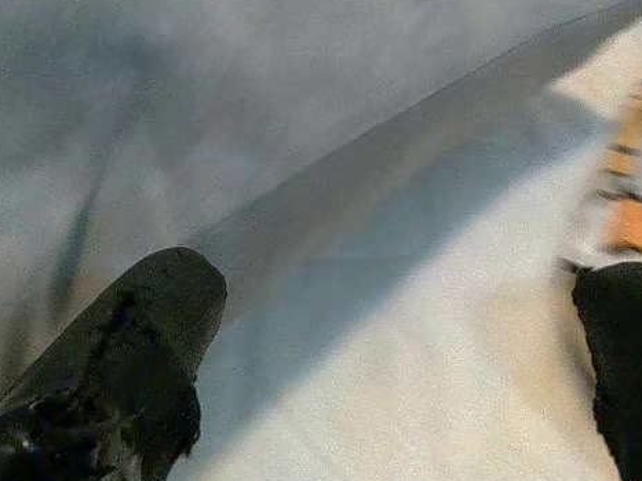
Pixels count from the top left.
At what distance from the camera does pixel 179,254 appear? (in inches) 3.9 inches
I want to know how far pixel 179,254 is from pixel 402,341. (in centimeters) 16.6 centimeters
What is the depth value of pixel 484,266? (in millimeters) 277 millimeters
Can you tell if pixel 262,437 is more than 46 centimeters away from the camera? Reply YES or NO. NO
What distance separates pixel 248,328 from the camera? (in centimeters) 23.7 centimeters
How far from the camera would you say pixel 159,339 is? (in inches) 3.1 inches
